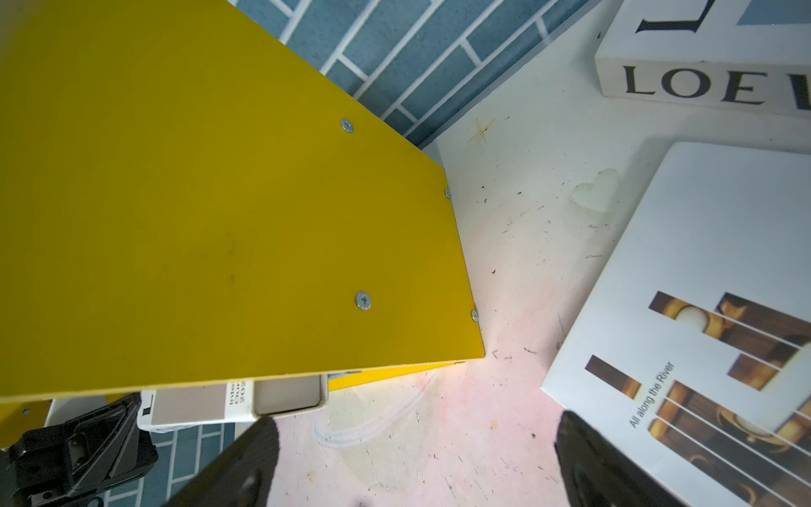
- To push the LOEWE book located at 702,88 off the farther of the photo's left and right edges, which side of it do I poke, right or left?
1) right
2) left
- 1
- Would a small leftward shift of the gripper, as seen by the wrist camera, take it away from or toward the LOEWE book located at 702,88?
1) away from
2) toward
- 1
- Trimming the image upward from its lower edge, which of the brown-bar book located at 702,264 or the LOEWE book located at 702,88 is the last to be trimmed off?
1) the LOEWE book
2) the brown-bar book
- 1
